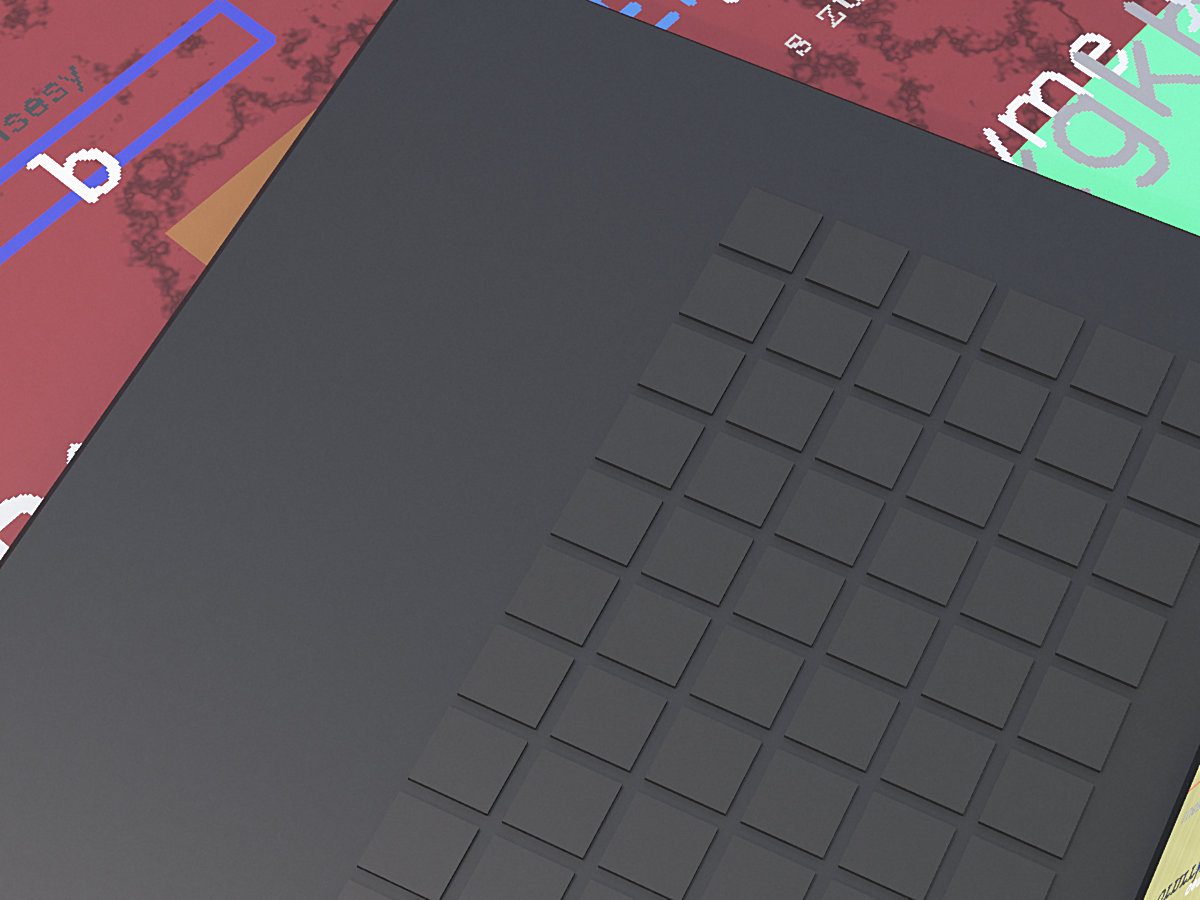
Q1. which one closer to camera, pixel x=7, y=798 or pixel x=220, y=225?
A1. Pixel x=7, y=798.

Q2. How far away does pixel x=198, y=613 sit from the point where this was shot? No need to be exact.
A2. 0.52 m.

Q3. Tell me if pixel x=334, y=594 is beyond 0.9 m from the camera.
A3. No.

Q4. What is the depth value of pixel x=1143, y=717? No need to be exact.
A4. 0.51 m.

